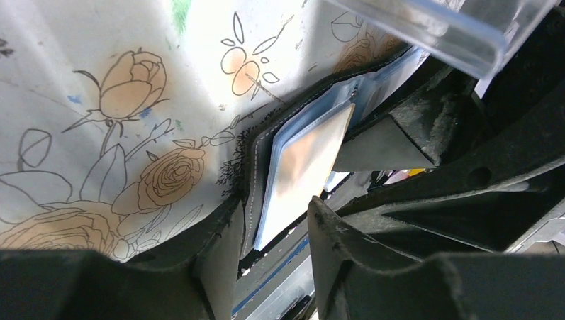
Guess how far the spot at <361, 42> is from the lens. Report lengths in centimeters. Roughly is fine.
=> 15 cm
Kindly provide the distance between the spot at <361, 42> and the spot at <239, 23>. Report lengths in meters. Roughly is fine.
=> 0.08 m
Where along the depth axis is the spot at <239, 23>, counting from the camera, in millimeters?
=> 88 mm
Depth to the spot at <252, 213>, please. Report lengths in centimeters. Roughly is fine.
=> 16 cm
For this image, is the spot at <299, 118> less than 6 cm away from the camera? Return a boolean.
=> false
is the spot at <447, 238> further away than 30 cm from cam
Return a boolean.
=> false
